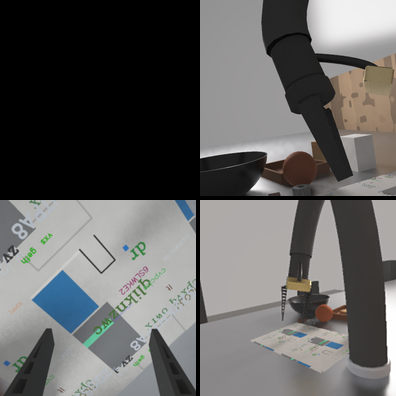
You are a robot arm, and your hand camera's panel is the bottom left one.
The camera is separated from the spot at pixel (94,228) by 15.3 cm.
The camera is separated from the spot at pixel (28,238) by 14.5 cm.
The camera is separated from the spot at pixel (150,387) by 20.3 cm.
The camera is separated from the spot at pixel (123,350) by 18.5 cm.
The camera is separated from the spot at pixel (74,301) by 16.4 cm.
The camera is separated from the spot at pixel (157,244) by 16.6 cm.
